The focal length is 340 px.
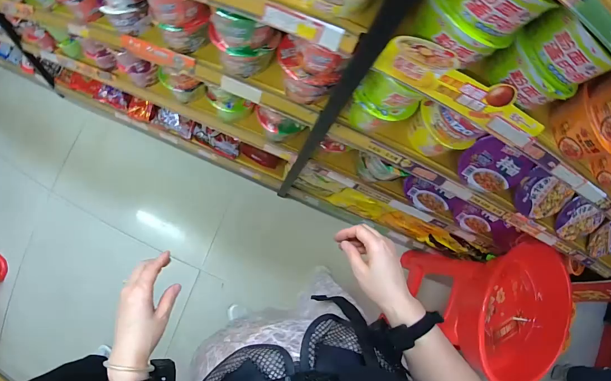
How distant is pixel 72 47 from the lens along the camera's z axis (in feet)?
2.762

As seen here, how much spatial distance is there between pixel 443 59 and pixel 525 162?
0.422m

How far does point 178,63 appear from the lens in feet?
2.293

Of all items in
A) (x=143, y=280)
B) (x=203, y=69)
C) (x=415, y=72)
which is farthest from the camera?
(x=203, y=69)

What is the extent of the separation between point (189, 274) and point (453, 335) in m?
1.023

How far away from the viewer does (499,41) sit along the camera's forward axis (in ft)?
1.176

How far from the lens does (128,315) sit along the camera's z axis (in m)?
0.353

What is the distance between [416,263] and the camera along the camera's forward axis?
139.9cm

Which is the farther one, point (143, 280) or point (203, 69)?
point (203, 69)

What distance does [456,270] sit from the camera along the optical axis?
1.179 meters

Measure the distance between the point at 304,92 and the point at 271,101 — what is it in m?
0.110

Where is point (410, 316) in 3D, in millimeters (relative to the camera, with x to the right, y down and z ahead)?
(135, 161, 403)

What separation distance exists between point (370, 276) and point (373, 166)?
1.529 ft

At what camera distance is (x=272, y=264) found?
1.372 meters

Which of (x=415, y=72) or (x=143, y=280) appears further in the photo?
(x=415, y=72)

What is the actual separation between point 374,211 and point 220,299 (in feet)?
2.273

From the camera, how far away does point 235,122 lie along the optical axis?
3.173ft

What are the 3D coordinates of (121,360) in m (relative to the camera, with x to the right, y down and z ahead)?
(-0.218, 0.208, 0.333)

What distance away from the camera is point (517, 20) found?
311 mm

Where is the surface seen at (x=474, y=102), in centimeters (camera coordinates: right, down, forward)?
(26.8, -13.6, 48.1)

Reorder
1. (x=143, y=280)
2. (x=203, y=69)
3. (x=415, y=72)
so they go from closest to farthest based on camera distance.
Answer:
(x=143, y=280)
(x=415, y=72)
(x=203, y=69)

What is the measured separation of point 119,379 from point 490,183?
0.827 m
